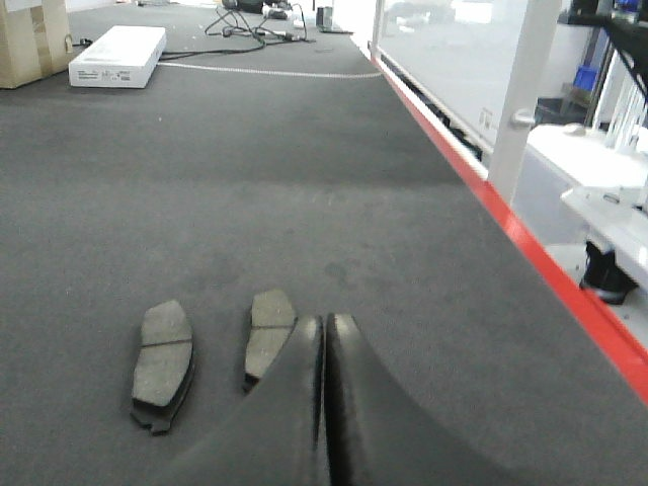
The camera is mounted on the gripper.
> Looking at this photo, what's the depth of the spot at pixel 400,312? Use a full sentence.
The spot at pixel 400,312 has a depth from the camera of 41.6 cm.
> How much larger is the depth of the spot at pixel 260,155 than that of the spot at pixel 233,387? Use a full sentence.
Behind the spot at pixel 233,387, at a greater camera distance, sits the spot at pixel 260,155, by 40.2 cm.
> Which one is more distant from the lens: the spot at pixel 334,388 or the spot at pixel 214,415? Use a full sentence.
Of the spot at pixel 334,388 and the spot at pixel 214,415, the one with the larger depth is the spot at pixel 214,415.
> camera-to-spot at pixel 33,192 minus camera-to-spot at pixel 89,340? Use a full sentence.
Measured from the camera, the spot at pixel 33,192 sits behind the spot at pixel 89,340 by 20.6 cm.
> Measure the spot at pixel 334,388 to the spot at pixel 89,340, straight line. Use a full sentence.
The distance of the spot at pixel 334,388 from the spot at pixel 89,340 is about 31.7 cm.
